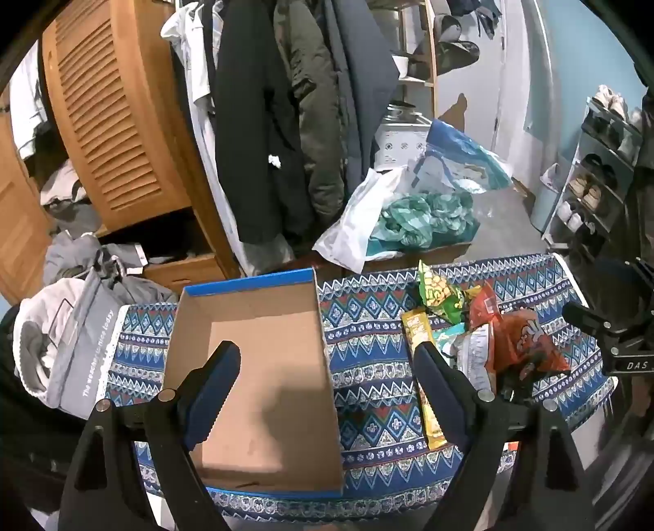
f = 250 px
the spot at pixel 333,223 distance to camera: 24.2 inches
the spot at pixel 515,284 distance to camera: 17.3 inches
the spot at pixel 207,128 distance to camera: 19.1 inches
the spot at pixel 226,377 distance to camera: 3.6 inches
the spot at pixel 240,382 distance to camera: 14.6 inches
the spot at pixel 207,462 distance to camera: 10.8 inches
